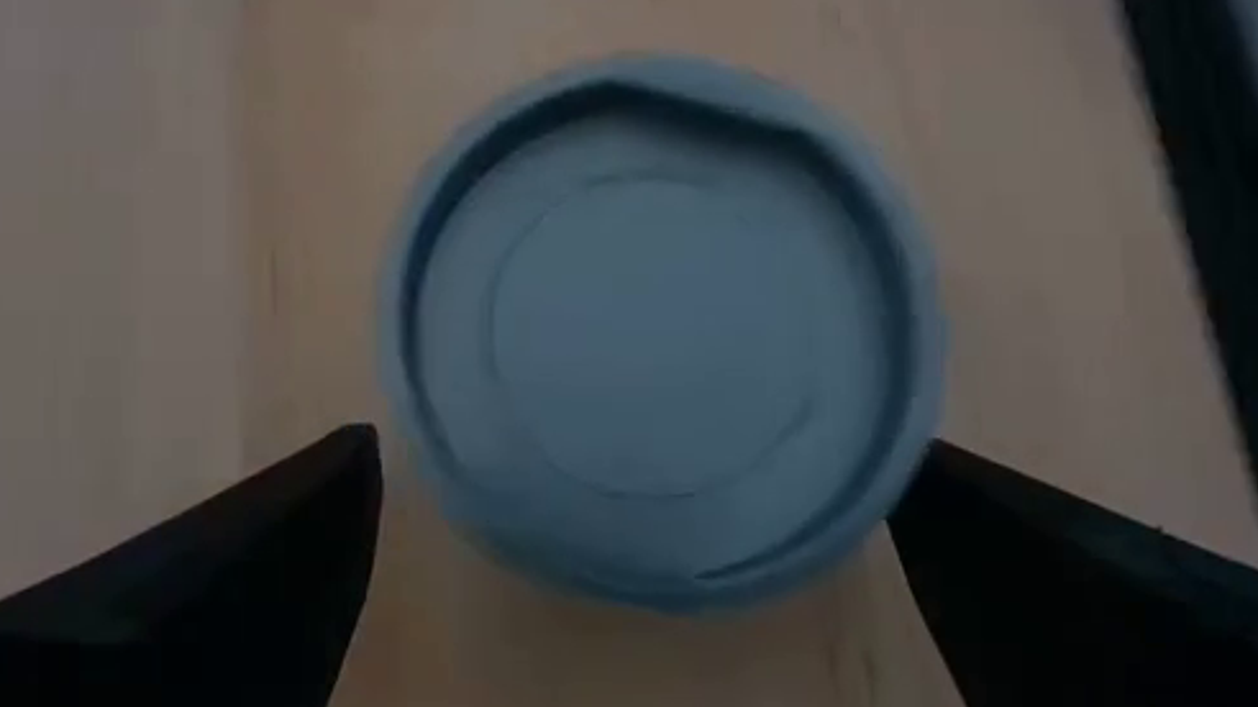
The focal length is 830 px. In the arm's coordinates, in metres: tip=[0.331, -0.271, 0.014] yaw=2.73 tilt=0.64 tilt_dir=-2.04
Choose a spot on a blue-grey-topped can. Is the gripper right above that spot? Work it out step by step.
Blue-grey-topped can: pixel (716, 475)
Going straight down, the gripper lands at: (653, 478)
Offset right in the image ≈ 0.003 m
Offset up in the image ≈ -0.002 m
Image right, in the arm's axes = (cos(yaw), sin(yaw)) = (cos(2.73), sin(2.73)) = (-0.916, 0.400)
Image up, in the arm's axes = (-sin(yaw), cos(yaw)) = (-0.400, -0.916)
Move = offset right × image right + offset up × image up = 0.003 × (-0.916, 0.400) + (-0.002) × (-0.400, -0.916) = (-0.002, 0.003) m
Goal = tip + move = (0.331, -0.271) + (-0.002, 0.003) = (0.329, -0.268) m
Distance to move = √((-0.002)² + 0.003²) = 0.004 m
Lined up (within 0.02 m)? 0.004 < 0.02, so yes
